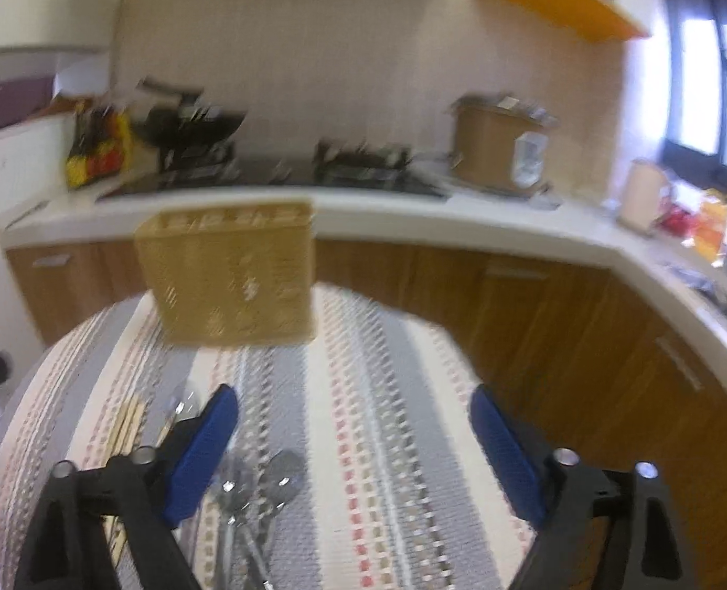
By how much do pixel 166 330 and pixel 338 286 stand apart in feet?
0.97

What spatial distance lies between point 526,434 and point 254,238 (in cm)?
26.4

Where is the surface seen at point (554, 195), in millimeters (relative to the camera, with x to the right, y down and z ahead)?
(633, -334, 905)

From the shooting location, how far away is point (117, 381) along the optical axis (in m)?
0.28

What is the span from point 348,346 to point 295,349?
60 mm

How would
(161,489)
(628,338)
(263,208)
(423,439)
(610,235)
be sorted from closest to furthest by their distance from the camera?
1. (161,489)
2. (423,439)
3. (263,208)
4. (628,338)
5. (610,235)

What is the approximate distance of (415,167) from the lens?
2.805 feet

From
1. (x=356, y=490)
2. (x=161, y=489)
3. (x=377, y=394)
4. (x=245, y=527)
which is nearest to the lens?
(x=161, y=489)

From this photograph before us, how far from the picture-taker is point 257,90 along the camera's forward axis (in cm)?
82.6

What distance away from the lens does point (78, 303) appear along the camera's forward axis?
524 millimetres

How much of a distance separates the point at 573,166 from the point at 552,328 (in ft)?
2.54

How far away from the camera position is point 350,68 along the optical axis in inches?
32.03

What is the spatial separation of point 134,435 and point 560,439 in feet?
2.85

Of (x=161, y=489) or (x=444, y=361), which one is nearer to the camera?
(x=161, y=489)

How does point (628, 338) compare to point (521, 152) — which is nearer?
point (628, 338)

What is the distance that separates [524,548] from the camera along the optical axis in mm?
171

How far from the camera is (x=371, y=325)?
39.6 cm

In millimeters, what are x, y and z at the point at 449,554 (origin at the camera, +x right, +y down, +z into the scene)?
(65, 190, 175)

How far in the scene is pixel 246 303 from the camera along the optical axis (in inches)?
12.46

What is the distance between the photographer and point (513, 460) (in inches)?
2.99

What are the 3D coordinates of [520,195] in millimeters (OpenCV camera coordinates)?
(379, -244, 694)

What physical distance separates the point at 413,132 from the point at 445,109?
5.24 inches
